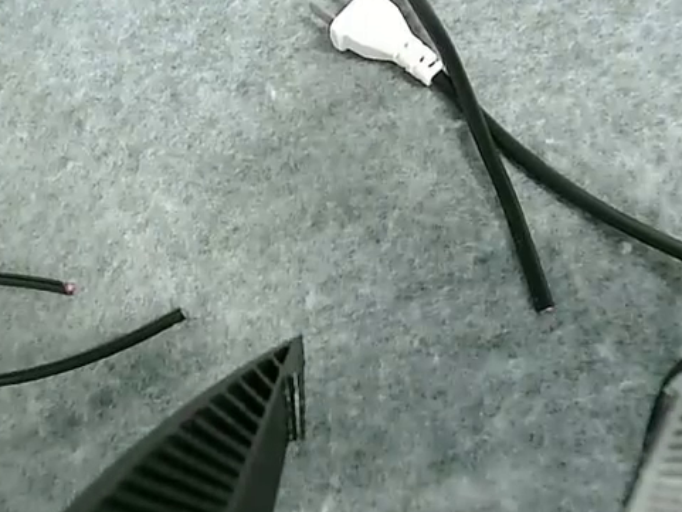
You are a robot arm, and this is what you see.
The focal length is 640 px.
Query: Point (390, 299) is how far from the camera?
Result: That's 0.192 m.
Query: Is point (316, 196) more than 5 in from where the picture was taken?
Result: Yes.
